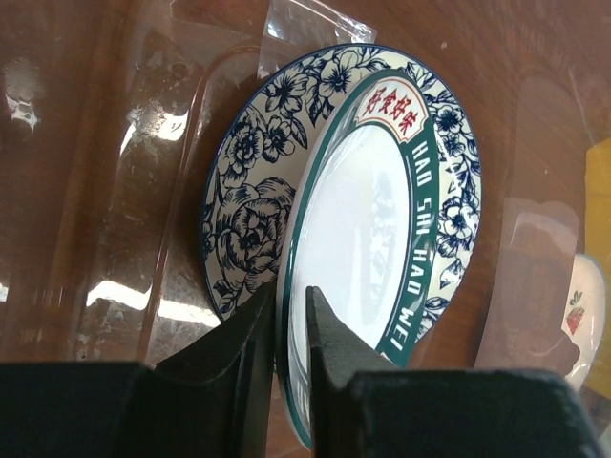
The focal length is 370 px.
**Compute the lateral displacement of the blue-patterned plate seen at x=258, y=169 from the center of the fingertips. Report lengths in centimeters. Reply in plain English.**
That's 2.1 centimetres to the left.

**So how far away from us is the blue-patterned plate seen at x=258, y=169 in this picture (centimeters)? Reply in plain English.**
Looks like 20.8 centimetres.

